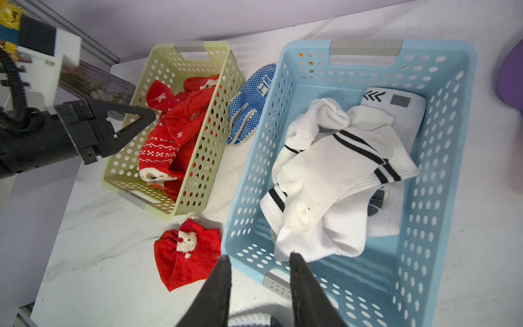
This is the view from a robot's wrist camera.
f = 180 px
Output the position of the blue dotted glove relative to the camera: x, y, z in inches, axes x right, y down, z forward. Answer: [-0.9, -3.6, 14.0]
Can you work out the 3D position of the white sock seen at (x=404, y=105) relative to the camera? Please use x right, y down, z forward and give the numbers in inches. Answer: [8.0, -2.8, 10.0]
